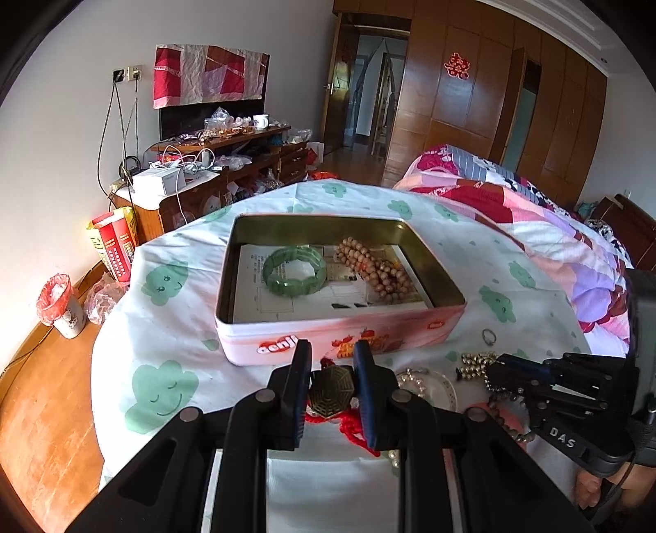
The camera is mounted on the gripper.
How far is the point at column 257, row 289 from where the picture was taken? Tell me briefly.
Approximately 23.3cm.
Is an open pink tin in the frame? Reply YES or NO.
YES
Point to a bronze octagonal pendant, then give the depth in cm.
column 331, row 389, 10.4cm
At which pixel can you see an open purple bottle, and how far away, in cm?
I don't see any open purple bottle in this image.
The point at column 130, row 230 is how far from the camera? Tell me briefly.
About 86.6cm from the camera.
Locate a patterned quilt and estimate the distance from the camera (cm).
column 533, row 229, 57.7cm
